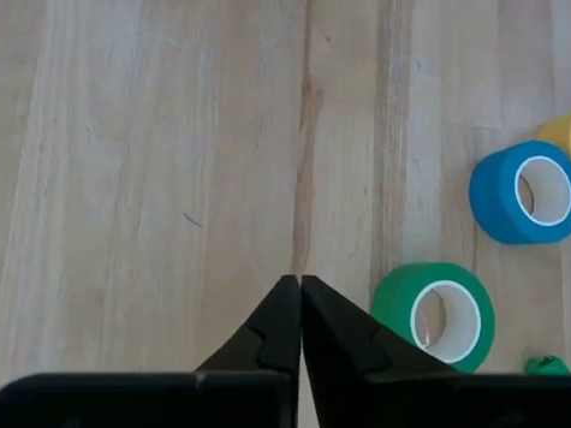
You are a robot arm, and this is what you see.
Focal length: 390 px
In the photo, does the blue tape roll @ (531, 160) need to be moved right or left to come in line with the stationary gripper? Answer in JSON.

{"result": "left"}

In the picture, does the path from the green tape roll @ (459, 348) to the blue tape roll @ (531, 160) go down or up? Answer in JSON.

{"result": "up"}

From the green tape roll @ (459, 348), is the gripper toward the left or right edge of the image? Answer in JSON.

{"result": "left"}

